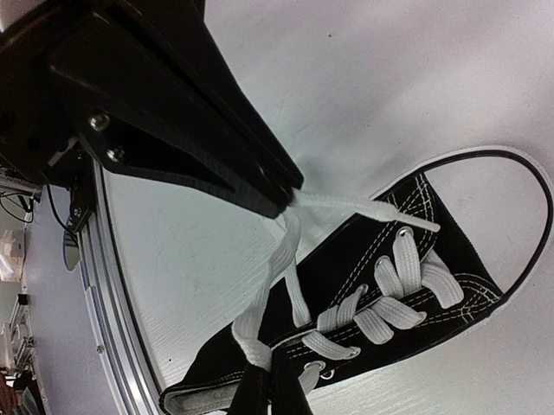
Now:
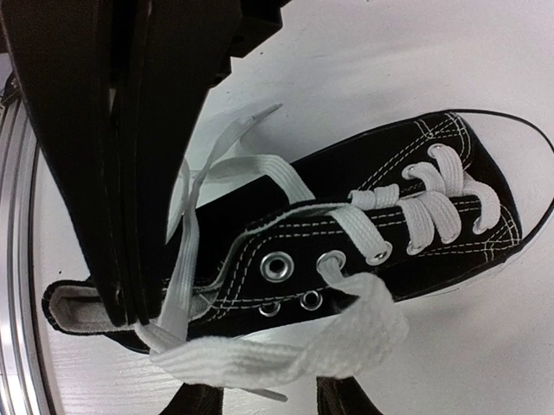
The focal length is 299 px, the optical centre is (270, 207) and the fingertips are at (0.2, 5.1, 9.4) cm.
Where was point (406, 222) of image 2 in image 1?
[362, 332]
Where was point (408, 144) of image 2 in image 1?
[379, 232]
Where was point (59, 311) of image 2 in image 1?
[171, 407]
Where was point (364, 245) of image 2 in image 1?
[331, 355]
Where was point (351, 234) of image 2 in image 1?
[319, 352]
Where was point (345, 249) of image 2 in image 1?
[321, 358]
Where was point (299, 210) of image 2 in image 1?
[282, 342]
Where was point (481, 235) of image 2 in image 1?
[452, 307]
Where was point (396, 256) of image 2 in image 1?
[368, 348]
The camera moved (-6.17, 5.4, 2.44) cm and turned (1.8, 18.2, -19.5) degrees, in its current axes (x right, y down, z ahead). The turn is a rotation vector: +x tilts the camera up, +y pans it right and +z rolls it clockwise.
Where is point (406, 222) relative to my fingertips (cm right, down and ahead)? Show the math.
Same point in image 1: (362, 332)
Lens distortion: large, but it mostly cancels out here
With the camera's turn undone = (362, 332) rotated by (-1.8, -18.2, 19.5) degrees = (219, 348)
Disparity in x = 219 - 406 = -187 px
Pixels from centre = 219 - 270 = -51 px
Depth = (focal length · move right - pixels from centre · move ahead) / disparity = (299 · (-6.17) - (-51) · 2.44) / (-187) = (-1844.83 - (-124.44)) / (-187) = -1720.39 / (-187) = 9.2 cm
Right of the camera ≈ 4.5 cm
Down from the camera ≈ 0.5 cm
From the fingertips = (right, down, depth) - fingertips = (4.5, 0.5, 9.2) - (0.2, 5.1, 9.4) = (4.3, -4.6, -0.2) cm
Between the fingers? no
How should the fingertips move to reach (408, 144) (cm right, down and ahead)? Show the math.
Same point in image 1: (379, 232)
Lens distortion: large, but it mostly cancels out here
With the camera's turn undone = (379, 232) rotated by (-1.8, -18.2, 19.5) degrees = (266, 257)
Disparity in x = 266 - 408 = -142 px
Pixels from centre = 266 - 270 = -4 px
Depth = (focal length · move right - pixels from centre · move ahead) / disparity = (299 · (-6.17) - (-4) · 2.44) / (-142) = (-1844.83 - (-9.76)) / (-142) = -1835.07 / (-142) = 12.9 cm
Right of the camera ≈ 6.5 cm
Down from the camera ≈ -3.0 cm
From the fingertips = (right, down, depth) - fingertips = (6.5, -3.0, 12.9) - (0.2, 5.1, 9.4) = (6.3, -8.1, 3.5) cm
Between the fingers? no
